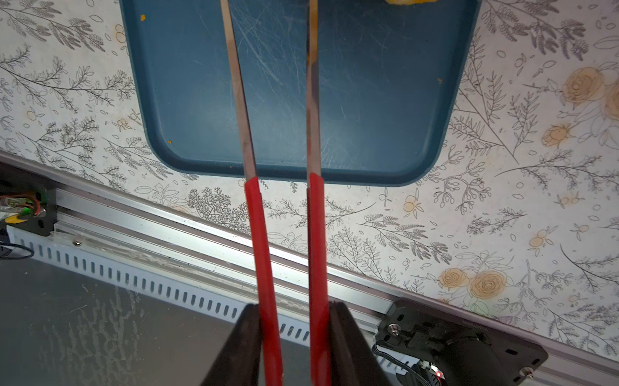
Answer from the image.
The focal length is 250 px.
[request] Q: distance between the spot at (569,79) and the spot at (490,141), in cm?
[reply] Approx. 6.9 cm
[request] Which has more distance from the camera: the spot at (553,381) or the spot at (546,82)?
[reply] The spot at (553,381)
[request] Guess how far the spot at (490,141) is from the lens. In cm, please.
[reply] Approx. 24.2 cm
[request] Say the depth of the spot at (569,79). In cm, please.
[reply] Approx. 22.1 cm
[request] Estimate how far from the lens the spot at (418,164) is. In cm, please.
[reply] Approx. 24.5 cm
